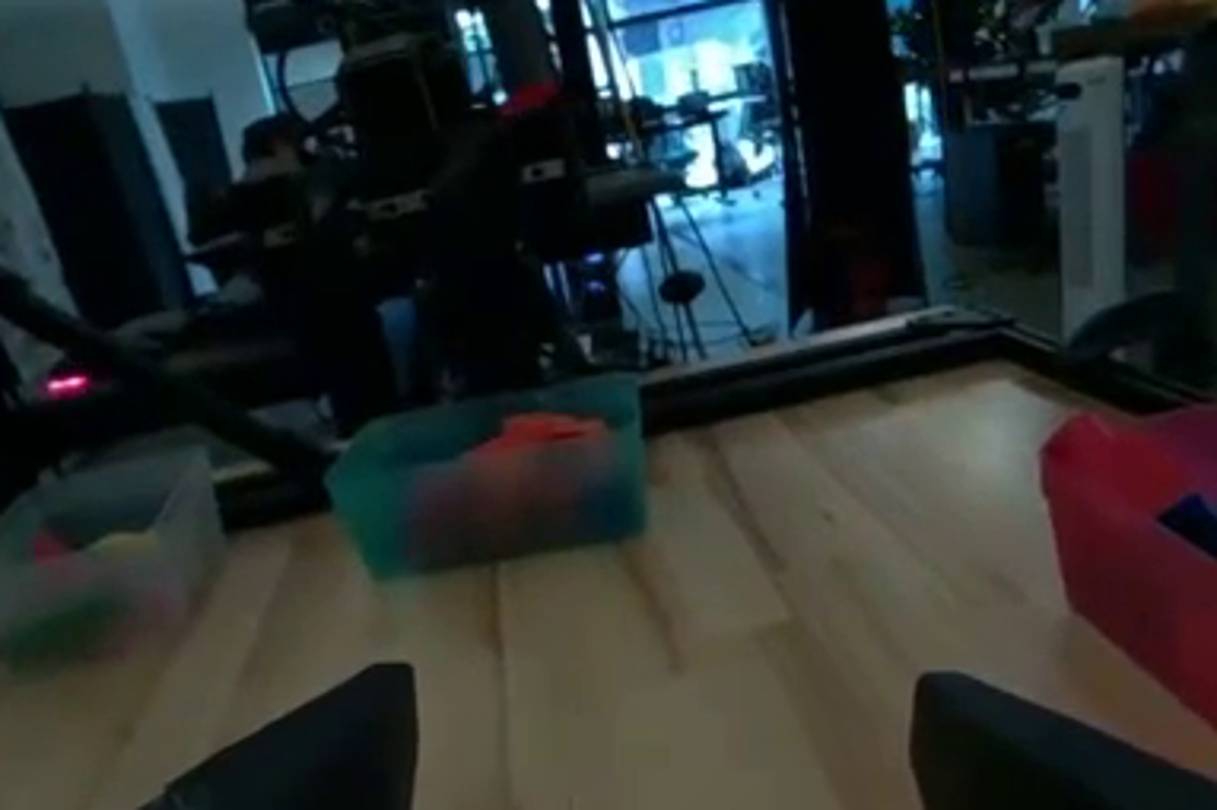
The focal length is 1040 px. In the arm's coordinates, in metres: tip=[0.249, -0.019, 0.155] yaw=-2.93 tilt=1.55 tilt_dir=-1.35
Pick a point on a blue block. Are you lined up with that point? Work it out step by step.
Blue block: pixel (1193, 516)
Where the gripper would land, going straight down: below the picture
Error right in the picture ~ 0.188 m
Error up in the picture ~ 0.250 m
Picture right, in the arm's axes = (cos(yaw), sin(yaw)) = (cos(-2.93), sin(-2.93)) = (-0.978, -0.210)
Picture up, in the arm's axes = (-sin(yaw), cos(yaw)) = (0.210, -0.978)
Move = error right * picture right + error up * picture up = 0.188 * (-0.978, -0.210) + 0.250 * (0.210, -0.978) = (-0.131, -0.284) m
New position = tip + move = (0.249, -0.019) + (-0.131, -0.284) = (0.118, -0.303) m
Length of the move = sqrt((-0.131)**2 + (-0.284)**2) = 0.313 m
Lined up (within 0.02 m)? 0.313 >= 0.02, so no
